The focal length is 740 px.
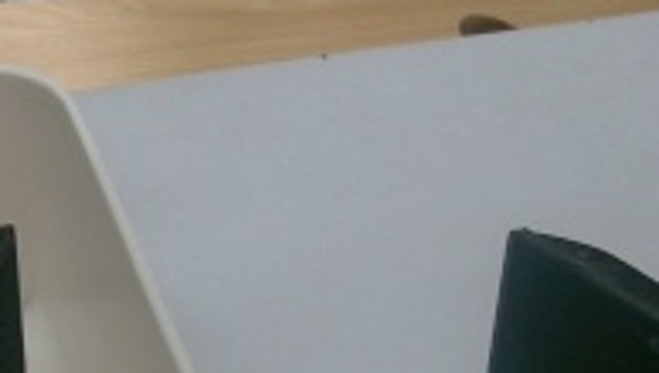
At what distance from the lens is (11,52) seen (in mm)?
368

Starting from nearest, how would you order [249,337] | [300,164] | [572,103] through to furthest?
[249,337]
[300,164]
[572,103]

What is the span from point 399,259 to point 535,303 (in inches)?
8.70

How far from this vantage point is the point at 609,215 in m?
0.385

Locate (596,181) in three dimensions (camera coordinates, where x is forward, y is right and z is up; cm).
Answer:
(40.0, 12.9, 0.1)

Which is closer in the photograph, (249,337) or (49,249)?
(49,249)

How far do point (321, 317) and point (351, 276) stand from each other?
2.6 cm

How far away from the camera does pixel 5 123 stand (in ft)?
0.642

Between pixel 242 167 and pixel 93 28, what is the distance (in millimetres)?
139

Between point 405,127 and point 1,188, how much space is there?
0.731 ft

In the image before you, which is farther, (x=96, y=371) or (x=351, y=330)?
(x=351, y=330)

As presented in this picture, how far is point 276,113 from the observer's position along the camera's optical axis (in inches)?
14.31

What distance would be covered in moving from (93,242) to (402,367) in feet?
0.471

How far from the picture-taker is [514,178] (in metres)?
0.383

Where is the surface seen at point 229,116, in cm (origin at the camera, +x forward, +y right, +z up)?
(35.2, -4.8, 3.3)

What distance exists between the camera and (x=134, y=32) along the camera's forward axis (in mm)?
409

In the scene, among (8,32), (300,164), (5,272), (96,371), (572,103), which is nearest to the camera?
(5,272)

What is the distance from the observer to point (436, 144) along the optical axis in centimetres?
38.4

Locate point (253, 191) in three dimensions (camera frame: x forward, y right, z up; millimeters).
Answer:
(323, -34, -2)

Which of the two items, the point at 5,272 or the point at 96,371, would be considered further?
the point at 96,371

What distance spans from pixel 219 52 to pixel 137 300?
278 millimetres

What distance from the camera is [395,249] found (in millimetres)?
325

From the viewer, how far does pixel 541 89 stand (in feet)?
1.459
